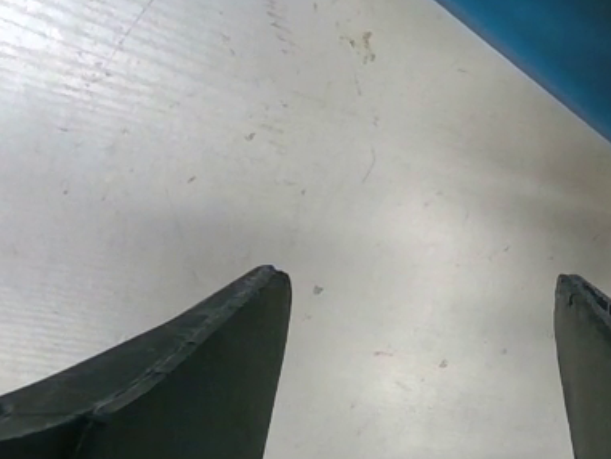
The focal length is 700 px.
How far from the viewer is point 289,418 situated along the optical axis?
376mm

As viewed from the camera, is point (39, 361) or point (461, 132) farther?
point (461, 132)

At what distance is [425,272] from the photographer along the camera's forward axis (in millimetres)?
389

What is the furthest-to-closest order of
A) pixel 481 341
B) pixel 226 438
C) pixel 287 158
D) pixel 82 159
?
pixel 481 341 → pixel 287 158 → pixel 82 159 → pixel 226 438

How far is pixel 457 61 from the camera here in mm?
373

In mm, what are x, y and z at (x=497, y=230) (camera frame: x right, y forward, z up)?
(115, 400, -1)

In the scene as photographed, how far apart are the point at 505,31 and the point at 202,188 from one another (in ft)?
0.600

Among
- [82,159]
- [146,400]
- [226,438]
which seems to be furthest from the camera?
[82,159]

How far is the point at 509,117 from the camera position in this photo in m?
0.391

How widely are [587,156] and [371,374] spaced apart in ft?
0.627

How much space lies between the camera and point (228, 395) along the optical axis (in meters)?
0.115

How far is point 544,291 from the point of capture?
16.55 inches

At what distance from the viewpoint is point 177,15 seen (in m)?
0.324

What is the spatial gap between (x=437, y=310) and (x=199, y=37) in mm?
194

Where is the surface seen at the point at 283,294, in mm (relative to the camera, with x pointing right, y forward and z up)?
(-4, 153, -14)

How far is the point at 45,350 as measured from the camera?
33.1 cm

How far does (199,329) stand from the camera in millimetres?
110

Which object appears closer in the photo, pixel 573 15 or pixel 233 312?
pixel 233 312

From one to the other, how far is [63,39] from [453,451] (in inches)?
11.99

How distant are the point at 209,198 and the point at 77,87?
0.073 meters

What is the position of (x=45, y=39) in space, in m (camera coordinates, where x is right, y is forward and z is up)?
(-0.105, 0.309, 0.079)

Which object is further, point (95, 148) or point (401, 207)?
point (401, 207)

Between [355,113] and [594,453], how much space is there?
0.889 ft
